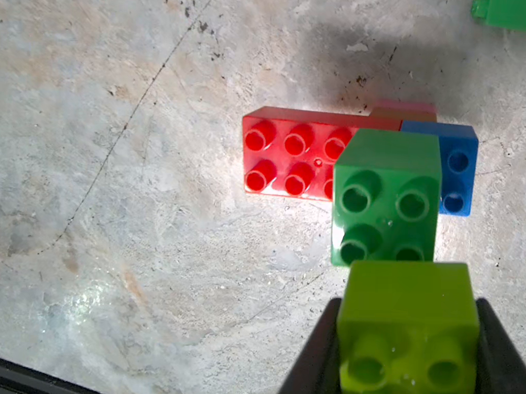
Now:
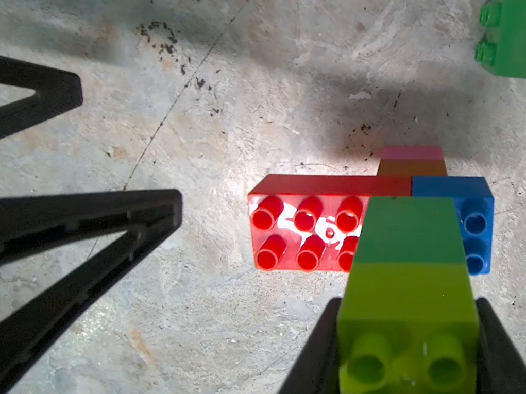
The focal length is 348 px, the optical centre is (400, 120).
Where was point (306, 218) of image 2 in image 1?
[296, 143]
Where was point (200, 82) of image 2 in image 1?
[203, 26]
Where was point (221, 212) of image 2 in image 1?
[216, 157]
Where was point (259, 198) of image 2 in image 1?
[252, 121]
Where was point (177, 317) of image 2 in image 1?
[169, 259]
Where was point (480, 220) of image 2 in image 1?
[463, 158]
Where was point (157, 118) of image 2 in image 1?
[160, 60]
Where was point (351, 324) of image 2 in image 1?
on the gripper
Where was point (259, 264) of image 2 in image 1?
[248, 188]
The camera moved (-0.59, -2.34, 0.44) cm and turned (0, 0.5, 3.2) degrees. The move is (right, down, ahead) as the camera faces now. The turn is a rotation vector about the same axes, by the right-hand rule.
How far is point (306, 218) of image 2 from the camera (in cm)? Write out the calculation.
Match in image 1: (296, 143)
Lens distortion: small, but non-square pixels can throw off triangulation
Depth by eye ≈ 13.7 cm
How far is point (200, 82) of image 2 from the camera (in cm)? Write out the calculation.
Match in image 1: (203, 26)
Lens distortion: small, but non-square pixels can throw off triangulation
Depth by eye ≈ 18.6 cm
